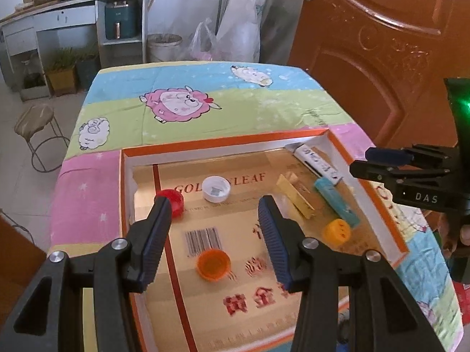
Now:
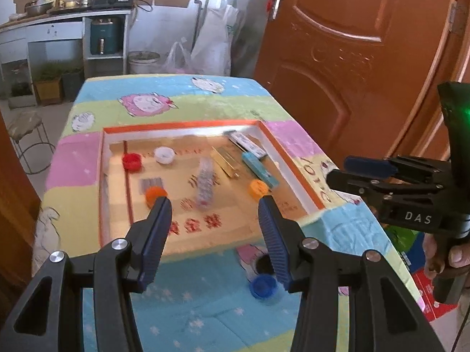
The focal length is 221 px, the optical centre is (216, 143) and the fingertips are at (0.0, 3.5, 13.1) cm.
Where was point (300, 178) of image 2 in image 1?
[379, 207]
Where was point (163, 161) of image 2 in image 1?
[215, 199]
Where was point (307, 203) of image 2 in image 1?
[387, 244]
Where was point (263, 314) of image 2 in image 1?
out of view
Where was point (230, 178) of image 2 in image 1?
[305, 218]
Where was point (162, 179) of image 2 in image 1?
[216, 231]
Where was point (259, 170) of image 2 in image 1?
[337, 203]
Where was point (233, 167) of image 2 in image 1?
[307, 202]
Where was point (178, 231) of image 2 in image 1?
[246, 307]
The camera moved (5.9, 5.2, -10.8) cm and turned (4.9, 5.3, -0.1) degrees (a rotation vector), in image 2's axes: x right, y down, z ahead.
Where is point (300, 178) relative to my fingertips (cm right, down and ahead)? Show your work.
Same point in image 1: (379, 207)
Lens distortion: too large to triangulate
Estimated depth ≈ 33.4 cm
Right of the camera ≈ 13.4 cm
Down from the camera ≈ 5.5 cm
From the fingertips = (right, down, depth) − fingertips = (13.4, 5.5, 33.4) − (0.0, 3.5, 13.1) = (13.4, 2.0, 20.3) cm
Between the fingers? no
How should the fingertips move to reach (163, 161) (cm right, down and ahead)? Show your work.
Same point in image 1: (215, 199)
Lens distortion: small
Corrected for the turn = (215, 199) rotated by (-4.9, -5.3, 0.1) degrees = (194, 220)
Shift in y = 220 − 161 = 59 px
Pixels from centre = 220 − 143 = 77 px
Depth = (focal length × move down − pixels from centre × move ahead) / shift = (221 × 5.2 − 77 × (-10.8)) / 59 = (1149.2 − (-831.6)) / 59 = 1980.8 / 59 = 33.6 cm
Right of the camera ≈ -8.2 cm
Down from the camera ≈ 2.8 cm
From the fingertips = (right, down, depth) − fingertips = (-8.2, 2.8, 33.6) − (0.0, 3.5, 13.1) = (-8.2, -0.7, 20.5) cm
Between the fingers? no
